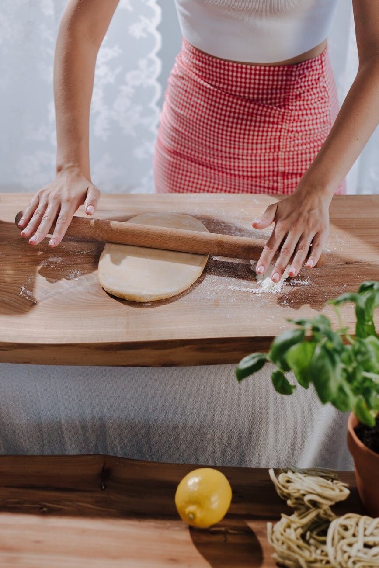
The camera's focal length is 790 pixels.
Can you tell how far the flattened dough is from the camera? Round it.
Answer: Approximately 4 feet.
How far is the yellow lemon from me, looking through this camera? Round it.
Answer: Approximately 3 feet.
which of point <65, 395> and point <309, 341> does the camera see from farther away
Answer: Point <65, 395>.
